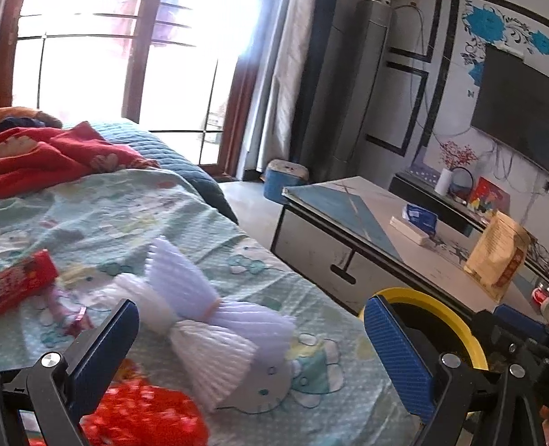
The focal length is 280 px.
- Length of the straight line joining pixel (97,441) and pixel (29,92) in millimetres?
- 1632 mm
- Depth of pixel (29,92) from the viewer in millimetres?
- 896 mm
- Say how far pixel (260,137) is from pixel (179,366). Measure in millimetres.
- 1948 mm
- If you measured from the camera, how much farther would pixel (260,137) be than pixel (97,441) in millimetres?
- 1900 mm
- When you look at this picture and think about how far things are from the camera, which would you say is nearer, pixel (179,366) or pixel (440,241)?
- pixel (179,366)
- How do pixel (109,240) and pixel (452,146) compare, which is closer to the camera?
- pixel (109,240)
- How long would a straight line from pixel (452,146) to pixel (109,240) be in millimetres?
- 2257 mm
